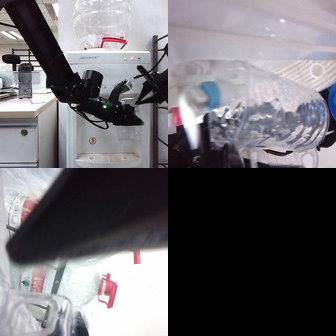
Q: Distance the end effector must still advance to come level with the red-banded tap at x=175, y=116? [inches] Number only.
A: 3.5
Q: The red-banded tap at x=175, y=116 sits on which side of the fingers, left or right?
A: left
